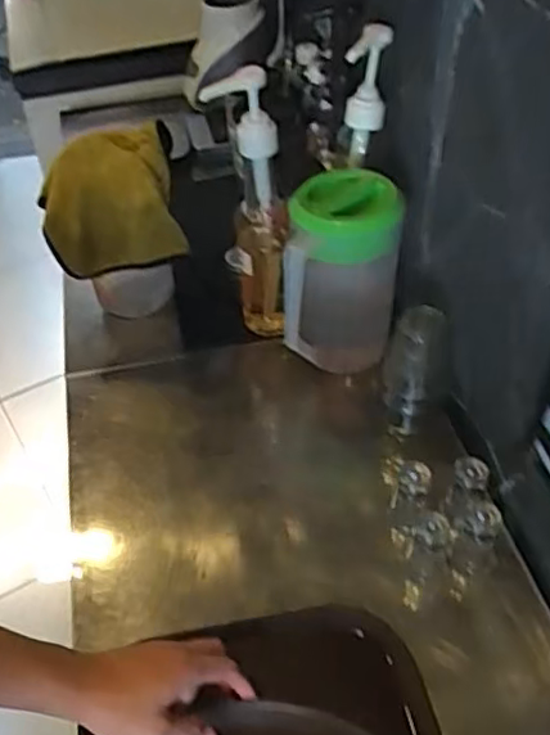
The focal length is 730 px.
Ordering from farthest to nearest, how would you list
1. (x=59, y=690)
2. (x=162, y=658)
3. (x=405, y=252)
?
(x=405, y=252), (x=162, y=658), (x=59, y=690)

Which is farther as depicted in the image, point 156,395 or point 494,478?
point 156,395

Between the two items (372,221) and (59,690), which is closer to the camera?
(59,690)

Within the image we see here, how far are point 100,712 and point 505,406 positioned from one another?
1.532 ft

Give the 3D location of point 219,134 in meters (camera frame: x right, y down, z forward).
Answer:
(-0.107, -0.440, 1.414)

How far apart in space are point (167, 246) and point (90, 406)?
0.229 m

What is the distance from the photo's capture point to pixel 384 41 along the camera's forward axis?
33.16 inches

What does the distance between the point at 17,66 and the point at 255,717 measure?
1.416 m

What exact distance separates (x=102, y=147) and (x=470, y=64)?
44.5 centimetres

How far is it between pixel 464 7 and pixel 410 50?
157mm

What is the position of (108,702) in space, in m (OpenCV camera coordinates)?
(-0.124, 0.251, 0.532)

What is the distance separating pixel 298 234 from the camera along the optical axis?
836 millimetres

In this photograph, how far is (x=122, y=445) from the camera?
0.894 m

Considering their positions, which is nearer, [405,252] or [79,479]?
[79,479]

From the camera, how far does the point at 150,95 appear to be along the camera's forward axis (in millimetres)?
1576

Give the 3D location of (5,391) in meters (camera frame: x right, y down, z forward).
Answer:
(-0.762, 0.068, 2.044)

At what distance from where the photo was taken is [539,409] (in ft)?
2.183

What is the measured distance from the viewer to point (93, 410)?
3.070 feet

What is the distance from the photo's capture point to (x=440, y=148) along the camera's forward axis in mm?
788

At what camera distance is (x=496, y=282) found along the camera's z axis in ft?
2.442

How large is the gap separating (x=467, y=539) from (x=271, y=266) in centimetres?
43.0

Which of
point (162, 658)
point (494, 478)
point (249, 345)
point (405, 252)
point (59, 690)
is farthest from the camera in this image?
point (249, 345)

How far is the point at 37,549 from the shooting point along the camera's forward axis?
6.099 ft
